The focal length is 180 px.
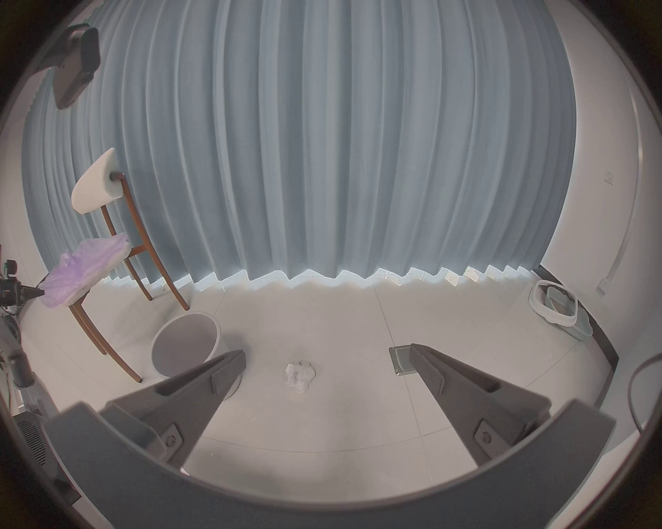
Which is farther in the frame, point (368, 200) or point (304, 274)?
point (304, 274)

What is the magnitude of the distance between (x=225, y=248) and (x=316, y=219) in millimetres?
505

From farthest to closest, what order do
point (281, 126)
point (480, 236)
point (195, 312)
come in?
point (480, 236), point (281, 126), point (195, 312)

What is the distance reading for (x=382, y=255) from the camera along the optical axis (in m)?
0.916

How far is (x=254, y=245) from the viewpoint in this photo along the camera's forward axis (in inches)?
32.99

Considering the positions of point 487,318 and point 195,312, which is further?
point 487,318

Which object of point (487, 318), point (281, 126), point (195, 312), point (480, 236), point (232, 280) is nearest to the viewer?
point (195, 312)

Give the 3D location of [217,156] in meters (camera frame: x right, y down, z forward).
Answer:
(-0.492, -0.471, 0.626)

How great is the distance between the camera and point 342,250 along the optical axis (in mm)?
882

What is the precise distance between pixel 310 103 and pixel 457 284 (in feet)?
3.649

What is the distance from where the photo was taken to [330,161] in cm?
60.7

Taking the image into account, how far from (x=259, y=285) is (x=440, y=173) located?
1.040 metres

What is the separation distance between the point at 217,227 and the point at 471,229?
1277mm

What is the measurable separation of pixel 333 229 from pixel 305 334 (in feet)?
1.516

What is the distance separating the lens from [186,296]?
84.1cm

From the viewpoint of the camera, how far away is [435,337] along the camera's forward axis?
0.619 meters

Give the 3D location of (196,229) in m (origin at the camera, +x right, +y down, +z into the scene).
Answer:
(-0.704, -0.187, 0.796)

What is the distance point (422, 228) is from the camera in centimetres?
79.0

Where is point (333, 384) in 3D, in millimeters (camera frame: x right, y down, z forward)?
(12, 386, 512)

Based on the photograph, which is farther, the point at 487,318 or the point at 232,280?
the point at 232,280

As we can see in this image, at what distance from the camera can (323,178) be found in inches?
26.52

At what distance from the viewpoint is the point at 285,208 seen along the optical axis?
0.723m

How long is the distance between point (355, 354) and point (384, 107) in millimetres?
888
